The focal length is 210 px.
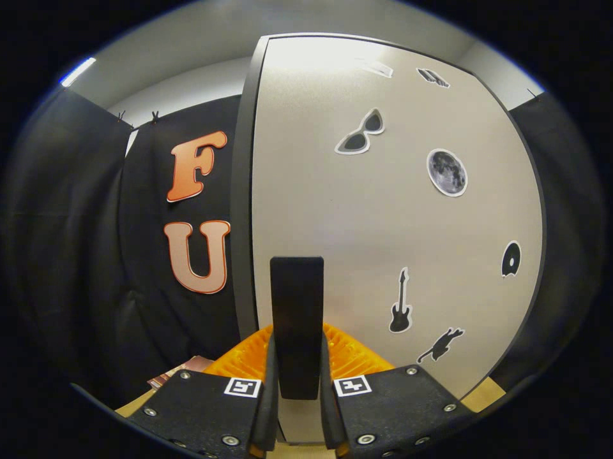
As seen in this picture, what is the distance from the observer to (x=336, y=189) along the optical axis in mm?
148

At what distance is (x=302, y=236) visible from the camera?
149 millimetres

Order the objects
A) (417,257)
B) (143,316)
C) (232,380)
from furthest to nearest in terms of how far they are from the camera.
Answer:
(143,316) → (417,257) → (232,380)

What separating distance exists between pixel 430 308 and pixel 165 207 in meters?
0.843

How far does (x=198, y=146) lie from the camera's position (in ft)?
2.234

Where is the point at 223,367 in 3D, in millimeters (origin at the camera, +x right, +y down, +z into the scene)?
(-41, 80, 77)

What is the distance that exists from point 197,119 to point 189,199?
44.9 cm

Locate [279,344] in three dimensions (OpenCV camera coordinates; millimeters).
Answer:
(-16, 80, 108)

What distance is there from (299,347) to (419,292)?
0.331 feet

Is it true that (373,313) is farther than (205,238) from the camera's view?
No

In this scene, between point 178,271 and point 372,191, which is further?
point 178,271

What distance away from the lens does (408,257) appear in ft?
0.461

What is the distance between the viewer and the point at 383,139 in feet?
0.473

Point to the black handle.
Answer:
(296, 325)

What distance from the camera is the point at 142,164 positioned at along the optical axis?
0.692m

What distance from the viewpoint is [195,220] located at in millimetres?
643

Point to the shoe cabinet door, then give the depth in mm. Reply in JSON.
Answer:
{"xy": [395, 217], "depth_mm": 143}

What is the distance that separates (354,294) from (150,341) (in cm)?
94.0

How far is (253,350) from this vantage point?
0.099 m
